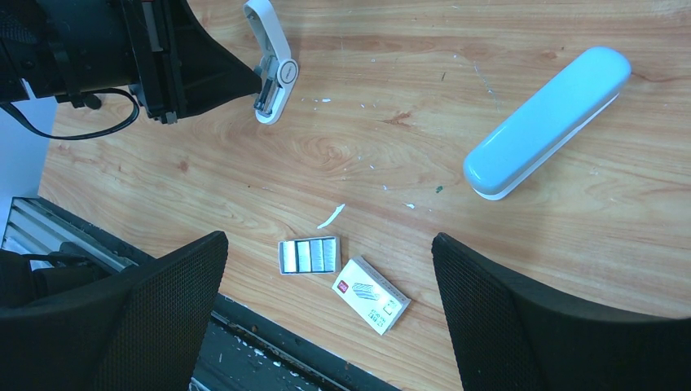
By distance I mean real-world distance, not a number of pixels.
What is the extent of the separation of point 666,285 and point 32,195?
2.849 feet

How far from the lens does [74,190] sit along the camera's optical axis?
0.522 meters

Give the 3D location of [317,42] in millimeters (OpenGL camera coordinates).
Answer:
(-24, 143, -332)

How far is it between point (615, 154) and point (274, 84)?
27.3cm

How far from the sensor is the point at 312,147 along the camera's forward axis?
323 mm

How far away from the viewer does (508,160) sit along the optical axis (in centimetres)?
19.8

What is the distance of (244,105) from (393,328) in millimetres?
264

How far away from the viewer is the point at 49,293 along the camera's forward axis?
391 mm

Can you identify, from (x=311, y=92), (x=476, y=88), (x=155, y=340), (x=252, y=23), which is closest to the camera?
(x=155, y=340)

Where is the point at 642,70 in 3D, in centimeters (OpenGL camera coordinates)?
(18.4, 7.5, -21.3)

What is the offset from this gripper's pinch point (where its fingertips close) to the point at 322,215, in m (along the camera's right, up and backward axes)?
(-0.012, 0.000, -0.162)

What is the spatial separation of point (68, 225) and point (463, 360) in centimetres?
61.3

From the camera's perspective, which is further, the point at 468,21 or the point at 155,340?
the point at 468,21

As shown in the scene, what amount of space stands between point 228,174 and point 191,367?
274 millimetres

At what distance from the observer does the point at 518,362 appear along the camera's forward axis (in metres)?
0.077

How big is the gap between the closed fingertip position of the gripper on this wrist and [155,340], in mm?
74

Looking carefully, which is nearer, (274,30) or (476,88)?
(476,88)

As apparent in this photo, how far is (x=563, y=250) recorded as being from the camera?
223 millimetres

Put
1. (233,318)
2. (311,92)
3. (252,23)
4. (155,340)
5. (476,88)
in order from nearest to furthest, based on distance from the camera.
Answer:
(155,340) < (476,88) < (252,23) < (311,92) < (233,318)

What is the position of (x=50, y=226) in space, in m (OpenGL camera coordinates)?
(-0.455, -0.052, -0.541)

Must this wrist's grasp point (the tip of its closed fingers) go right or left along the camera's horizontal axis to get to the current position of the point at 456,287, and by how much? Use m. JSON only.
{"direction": "right", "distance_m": 0.044}

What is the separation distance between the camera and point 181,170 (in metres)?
0.409

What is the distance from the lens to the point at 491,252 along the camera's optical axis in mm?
243

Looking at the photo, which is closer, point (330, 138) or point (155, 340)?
point (155, 340)

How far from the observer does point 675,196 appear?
0.200 metres

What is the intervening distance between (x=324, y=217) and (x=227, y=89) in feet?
0.441

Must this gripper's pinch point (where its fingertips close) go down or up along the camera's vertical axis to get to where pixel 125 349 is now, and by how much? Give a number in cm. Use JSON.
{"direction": "down", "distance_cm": 1.7}
